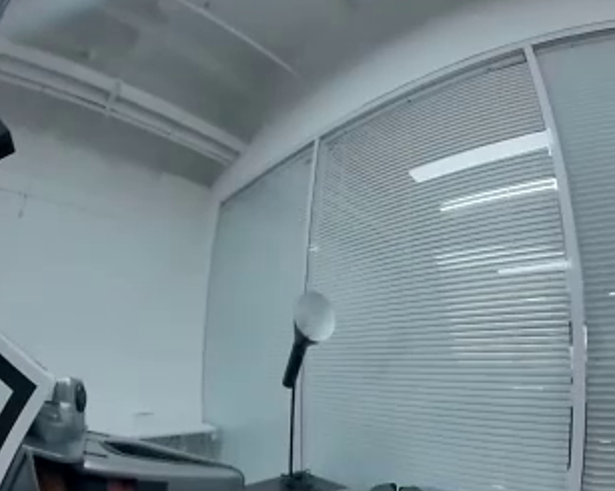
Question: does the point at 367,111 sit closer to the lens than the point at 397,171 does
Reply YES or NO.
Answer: NO.

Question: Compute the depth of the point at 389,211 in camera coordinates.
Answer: About 1146 millimeters.

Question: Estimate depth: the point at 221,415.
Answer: About 1682 millimeters.

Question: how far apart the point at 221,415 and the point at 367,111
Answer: About 1826 millimeters.

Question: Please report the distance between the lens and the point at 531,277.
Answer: About 676 millimeters.

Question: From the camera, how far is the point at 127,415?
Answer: About 1675 millimeters.

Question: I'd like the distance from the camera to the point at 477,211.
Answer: About 870 millimeters.

